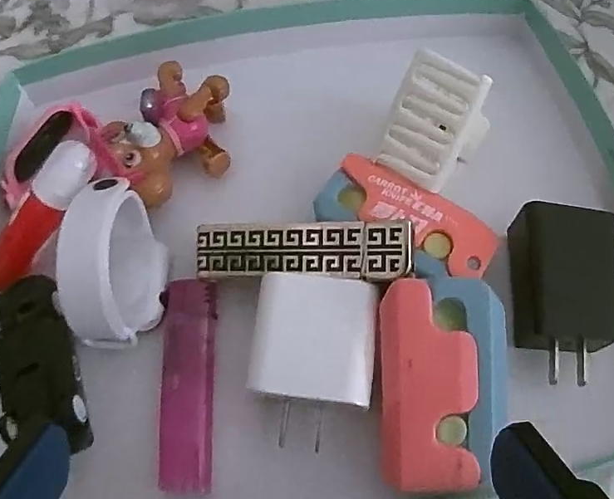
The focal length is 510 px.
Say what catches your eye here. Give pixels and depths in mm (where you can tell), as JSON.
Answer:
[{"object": "pink lighter", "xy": [188, 393], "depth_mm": 178}, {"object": "white charger", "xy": [313, 344], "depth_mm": 166}, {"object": "white ring", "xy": [110, 261]}, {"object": "toy dog", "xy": [168, 141], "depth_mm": 209}, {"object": "patterned bar", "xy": [304, 248], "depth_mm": 181}, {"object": "black toy car", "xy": [38, 353], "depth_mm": 169}]

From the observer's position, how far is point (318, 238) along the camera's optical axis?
179mm

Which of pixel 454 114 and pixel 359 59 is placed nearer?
pixel 454 114

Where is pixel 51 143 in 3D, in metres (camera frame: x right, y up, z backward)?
(-0.131, 0.057, -0.238)

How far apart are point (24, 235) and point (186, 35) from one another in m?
0.14

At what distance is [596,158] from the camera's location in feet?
0.71

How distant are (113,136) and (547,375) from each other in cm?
20.3

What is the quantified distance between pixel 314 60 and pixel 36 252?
0.559 feet

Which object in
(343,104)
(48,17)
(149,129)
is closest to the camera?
(149,129)

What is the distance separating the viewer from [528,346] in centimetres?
18.4

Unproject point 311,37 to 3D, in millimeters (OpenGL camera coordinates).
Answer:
(3, 114, -259)

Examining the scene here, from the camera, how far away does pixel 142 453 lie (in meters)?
0.18

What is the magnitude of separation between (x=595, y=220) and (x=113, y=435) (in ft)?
0.68

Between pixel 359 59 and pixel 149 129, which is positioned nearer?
pixel 149 129

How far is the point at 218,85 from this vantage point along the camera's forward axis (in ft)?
0.72

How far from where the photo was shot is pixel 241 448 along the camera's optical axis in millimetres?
177

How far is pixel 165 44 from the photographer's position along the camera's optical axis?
249 millimetres

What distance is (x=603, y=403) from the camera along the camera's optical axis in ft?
0.58
